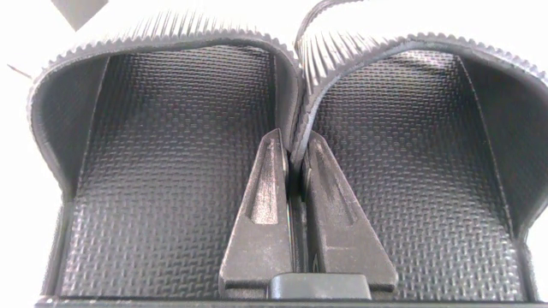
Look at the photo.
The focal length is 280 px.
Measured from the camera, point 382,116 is 16.5cm away.
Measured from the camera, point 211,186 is 14.2cm away.
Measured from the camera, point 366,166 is 15.3cm away.
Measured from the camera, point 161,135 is 15.3cm away.
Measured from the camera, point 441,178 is 15.5cm away.
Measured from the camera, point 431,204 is 14.9cm away.
